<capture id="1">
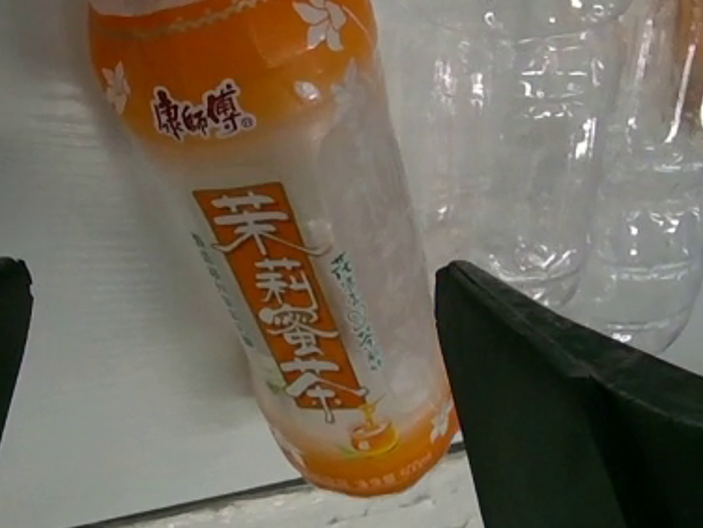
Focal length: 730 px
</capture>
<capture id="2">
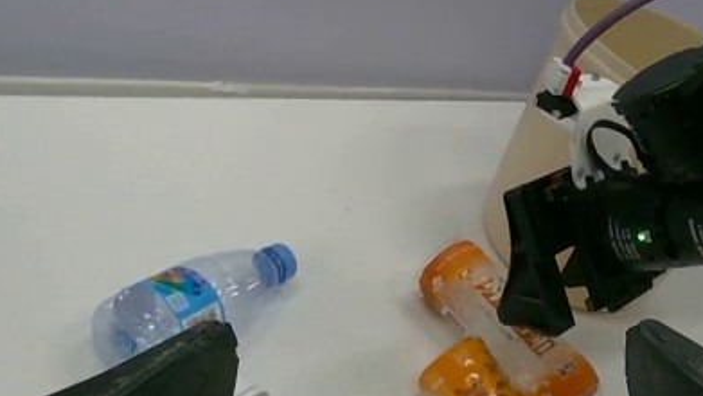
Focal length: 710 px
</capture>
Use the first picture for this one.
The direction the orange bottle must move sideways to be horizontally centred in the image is right.
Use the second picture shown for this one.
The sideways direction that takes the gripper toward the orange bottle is right.
